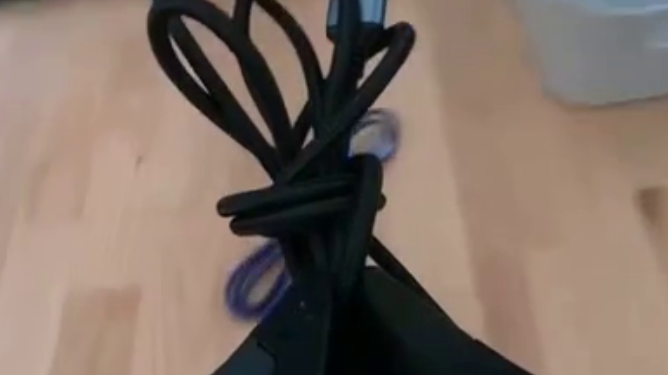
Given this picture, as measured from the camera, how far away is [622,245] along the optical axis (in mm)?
304

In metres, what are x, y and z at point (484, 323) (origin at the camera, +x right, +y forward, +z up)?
(0.076, 0.289, -0.069)

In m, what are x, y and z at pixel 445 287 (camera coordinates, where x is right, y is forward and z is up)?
(0.058, 0.301, -0.053)

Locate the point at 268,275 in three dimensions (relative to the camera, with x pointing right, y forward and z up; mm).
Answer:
(-38, 314, -49)

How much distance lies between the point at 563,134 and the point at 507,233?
76mm

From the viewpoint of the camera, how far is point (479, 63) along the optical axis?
1.251 feet

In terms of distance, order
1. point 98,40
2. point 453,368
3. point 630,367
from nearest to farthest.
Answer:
1. point 453,368
2. point 630,367
3. point 98,40

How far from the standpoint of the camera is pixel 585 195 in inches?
12.66

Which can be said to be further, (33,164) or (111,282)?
(33,164)

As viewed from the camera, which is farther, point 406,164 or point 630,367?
point 406,164

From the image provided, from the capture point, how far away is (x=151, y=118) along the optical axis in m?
0.39

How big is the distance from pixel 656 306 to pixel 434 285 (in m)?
0.11

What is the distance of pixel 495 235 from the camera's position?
0.31m

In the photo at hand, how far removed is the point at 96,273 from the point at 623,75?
0.33 metres

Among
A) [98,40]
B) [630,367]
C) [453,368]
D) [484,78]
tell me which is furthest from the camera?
[98,40]

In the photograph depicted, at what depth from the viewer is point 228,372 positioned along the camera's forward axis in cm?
6.6

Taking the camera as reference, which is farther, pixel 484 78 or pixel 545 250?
pixel 484 78

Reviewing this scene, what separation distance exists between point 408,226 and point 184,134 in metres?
0.16

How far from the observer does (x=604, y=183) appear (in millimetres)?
325

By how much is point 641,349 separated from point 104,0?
451 mm

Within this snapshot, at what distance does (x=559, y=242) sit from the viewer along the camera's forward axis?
30.8 cm

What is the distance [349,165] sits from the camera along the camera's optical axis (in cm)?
12.1

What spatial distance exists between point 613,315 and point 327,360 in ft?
0.84
